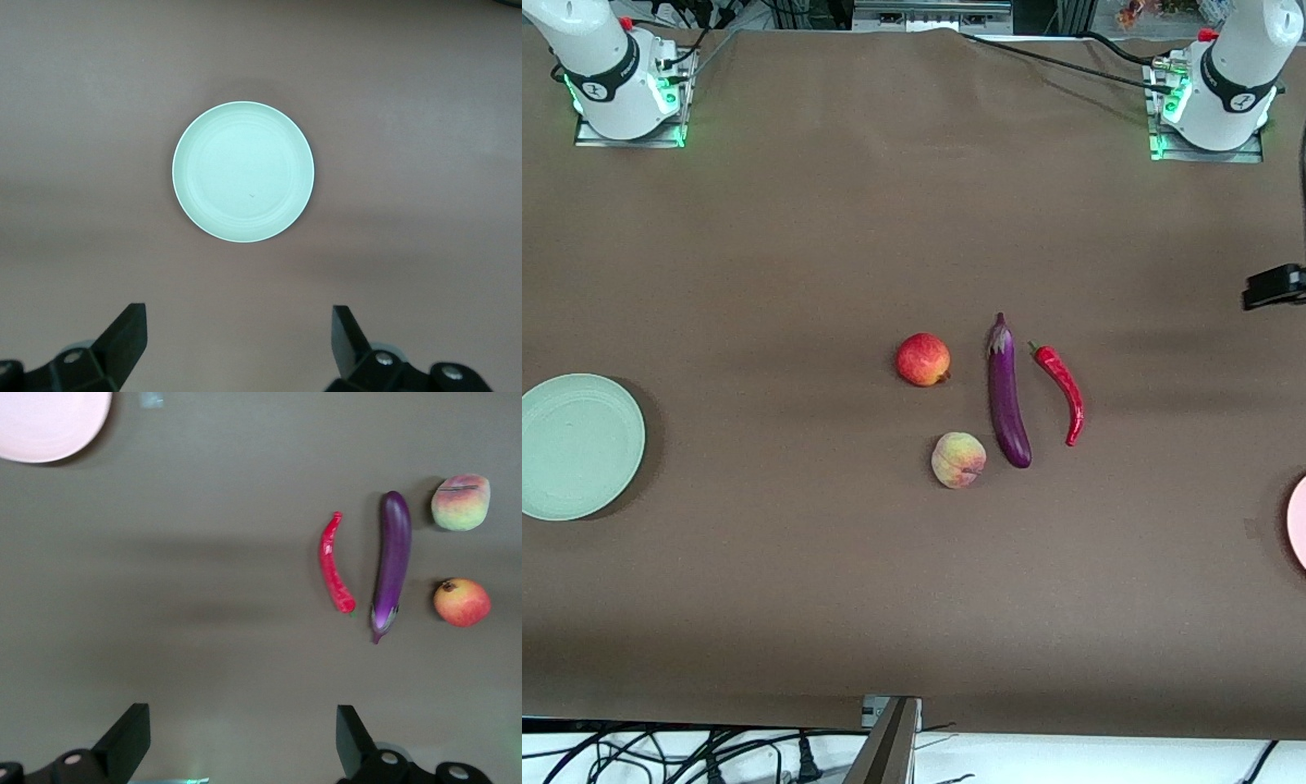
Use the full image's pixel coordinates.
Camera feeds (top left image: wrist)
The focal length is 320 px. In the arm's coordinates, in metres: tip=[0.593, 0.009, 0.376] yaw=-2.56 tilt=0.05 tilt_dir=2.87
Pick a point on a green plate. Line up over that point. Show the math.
Green plate: pixel (244, 170)
Spot straight below the gripper: (247, 200)
Gap right in the picture ≈ -0.004 m
Gap up in the picture ≈ 0.048 m
Picture right, in the arm's axes = (cos(yaw), sin(yaw)) = (cos(-2.56), sin(-2.56)) = (-0.836, -0.549)
Picture up, in the arm's axes = (-sin(yaw), cos(yaw)) = (0.549, -0.836)
Move = gap right * picture right + gap up * picture up = -0.004 * (-0.836, -0.549) + 0.048 * (0.549, -0.836) = (0.030, -0.038) m
New position = tip + move = (0.593, 0.009) + (0.030, -0.038) = (0.623, -0.029) m
Length of the move = sqrt(0.030^2 + (-0.038)^2) = 0.048 m
Lined up already (within 0.02 m)? 0.048 >= 0.02, so no
